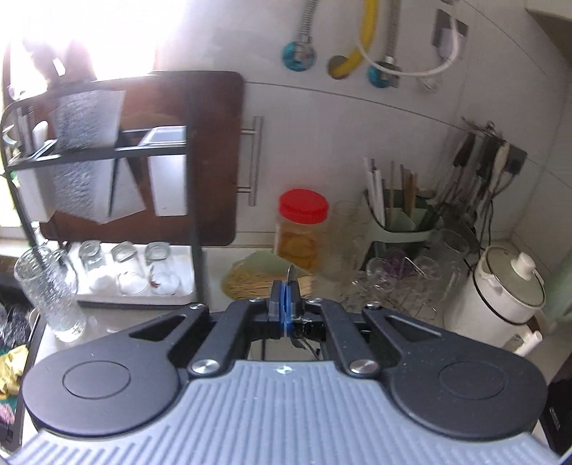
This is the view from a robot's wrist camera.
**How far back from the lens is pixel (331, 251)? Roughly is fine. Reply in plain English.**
54 centimeters from the camera.

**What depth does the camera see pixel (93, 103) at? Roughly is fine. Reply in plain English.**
About 22 centimeters.

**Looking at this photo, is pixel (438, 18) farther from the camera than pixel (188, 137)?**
Yes

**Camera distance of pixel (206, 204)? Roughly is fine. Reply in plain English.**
43 centimeters from the camera.

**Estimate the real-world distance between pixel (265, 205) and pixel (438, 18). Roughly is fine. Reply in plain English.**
Looks like 54 centimeters.

